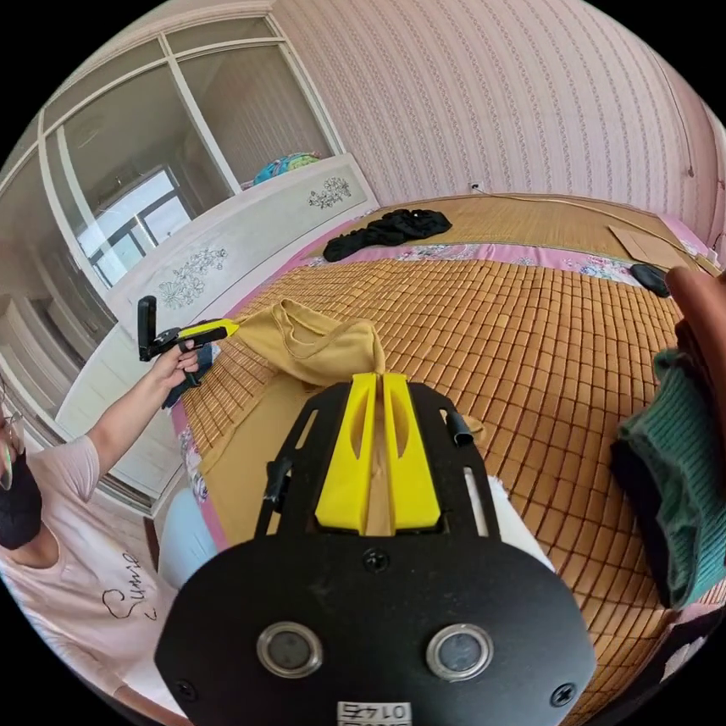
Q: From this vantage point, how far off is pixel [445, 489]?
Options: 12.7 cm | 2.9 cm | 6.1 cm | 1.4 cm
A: 6.1 cm
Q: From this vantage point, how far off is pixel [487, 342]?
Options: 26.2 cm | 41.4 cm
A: 41.4 cm
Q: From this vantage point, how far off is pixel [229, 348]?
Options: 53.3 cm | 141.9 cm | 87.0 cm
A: 87.0 cm
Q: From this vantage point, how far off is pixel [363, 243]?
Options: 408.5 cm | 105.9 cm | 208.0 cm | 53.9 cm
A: 105.9 cm
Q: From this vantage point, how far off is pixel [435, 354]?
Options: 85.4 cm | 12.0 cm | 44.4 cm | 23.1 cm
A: 44.4 cm
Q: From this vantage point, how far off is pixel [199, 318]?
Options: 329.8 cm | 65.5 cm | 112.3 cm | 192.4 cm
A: 112.3 cm
